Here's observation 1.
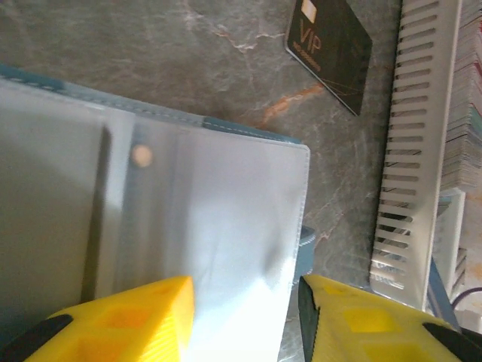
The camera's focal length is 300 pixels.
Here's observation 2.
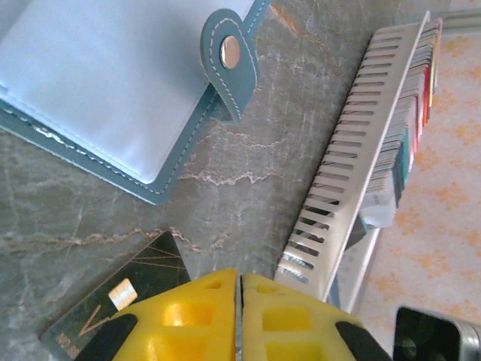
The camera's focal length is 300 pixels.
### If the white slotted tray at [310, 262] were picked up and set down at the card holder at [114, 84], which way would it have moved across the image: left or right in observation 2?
Left

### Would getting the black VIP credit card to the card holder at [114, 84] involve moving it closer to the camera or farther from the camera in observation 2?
Closer

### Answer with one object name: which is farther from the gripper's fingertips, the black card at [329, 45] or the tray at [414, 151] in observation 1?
The tray

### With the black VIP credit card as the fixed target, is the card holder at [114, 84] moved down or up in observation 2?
Down

